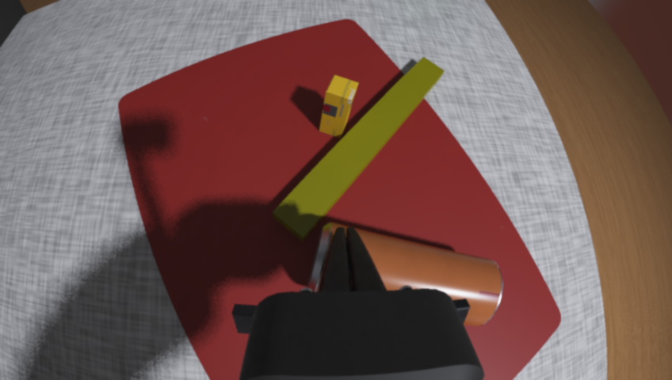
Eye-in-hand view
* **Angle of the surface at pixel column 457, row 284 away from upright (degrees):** 85
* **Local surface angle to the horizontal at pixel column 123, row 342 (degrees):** 0
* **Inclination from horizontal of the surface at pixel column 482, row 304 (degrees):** 28
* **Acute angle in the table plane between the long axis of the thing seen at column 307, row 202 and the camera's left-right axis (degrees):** 52
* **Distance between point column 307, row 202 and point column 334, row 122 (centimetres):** 7.3
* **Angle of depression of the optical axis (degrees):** 66
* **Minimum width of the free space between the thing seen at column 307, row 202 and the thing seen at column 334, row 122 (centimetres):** 0.5
